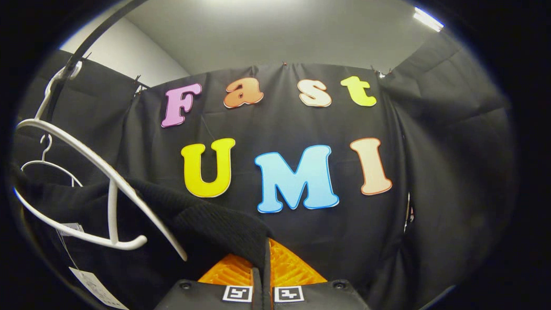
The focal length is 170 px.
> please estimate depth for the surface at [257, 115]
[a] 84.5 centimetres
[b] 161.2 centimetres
[a] 84.5 centimetres
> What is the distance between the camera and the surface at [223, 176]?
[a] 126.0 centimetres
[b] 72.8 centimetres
[b] 72.8 centimetres
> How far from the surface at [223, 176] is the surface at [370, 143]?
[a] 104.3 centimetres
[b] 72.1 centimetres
[b] 72.1 centimetres
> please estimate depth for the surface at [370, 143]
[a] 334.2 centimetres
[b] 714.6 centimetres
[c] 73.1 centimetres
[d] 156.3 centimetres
[c] 73.1 centimetres
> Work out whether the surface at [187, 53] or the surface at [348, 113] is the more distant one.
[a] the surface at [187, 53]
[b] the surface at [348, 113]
[a] the surface at [187, 53]
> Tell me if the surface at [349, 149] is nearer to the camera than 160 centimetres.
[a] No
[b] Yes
[b] Yes
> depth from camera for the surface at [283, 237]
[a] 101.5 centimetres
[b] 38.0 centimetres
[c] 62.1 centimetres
[c] 62.1 centimetres
